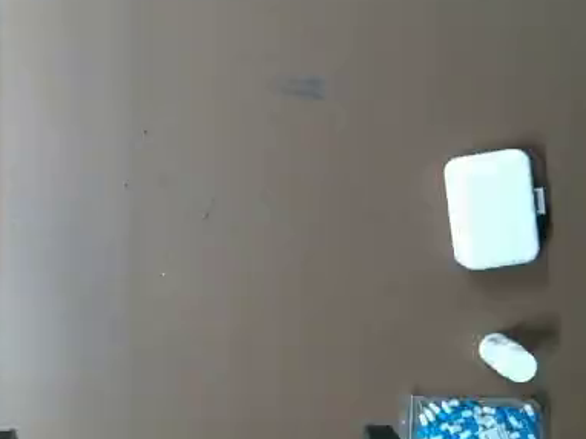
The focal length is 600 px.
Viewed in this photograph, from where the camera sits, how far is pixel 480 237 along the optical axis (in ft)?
1.878

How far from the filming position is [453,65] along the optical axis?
591 mm

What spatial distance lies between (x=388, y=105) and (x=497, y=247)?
0.553 feet

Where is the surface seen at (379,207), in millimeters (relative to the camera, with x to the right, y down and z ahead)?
(83, -11, 595)

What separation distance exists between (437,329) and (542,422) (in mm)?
146

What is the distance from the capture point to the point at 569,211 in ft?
2.015

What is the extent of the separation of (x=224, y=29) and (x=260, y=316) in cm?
28.2

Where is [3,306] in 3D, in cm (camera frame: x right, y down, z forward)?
(-28.9, 8.7, 56.5)

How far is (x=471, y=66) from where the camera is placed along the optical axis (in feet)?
1.946

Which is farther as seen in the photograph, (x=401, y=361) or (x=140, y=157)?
(x=401, y=361)

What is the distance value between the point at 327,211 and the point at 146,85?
214mm

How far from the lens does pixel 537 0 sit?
1.950 feet

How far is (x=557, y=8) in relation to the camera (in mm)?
597

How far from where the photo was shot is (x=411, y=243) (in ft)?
1.972

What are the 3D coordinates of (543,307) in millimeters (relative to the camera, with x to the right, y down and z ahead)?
(248, 88, 620)

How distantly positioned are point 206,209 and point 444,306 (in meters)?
0.255

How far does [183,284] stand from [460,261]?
0.269 metres

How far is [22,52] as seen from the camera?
0.548 m

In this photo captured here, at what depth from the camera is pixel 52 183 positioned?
1.839ft

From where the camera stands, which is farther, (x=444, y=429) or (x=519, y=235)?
(x=444, y=429)
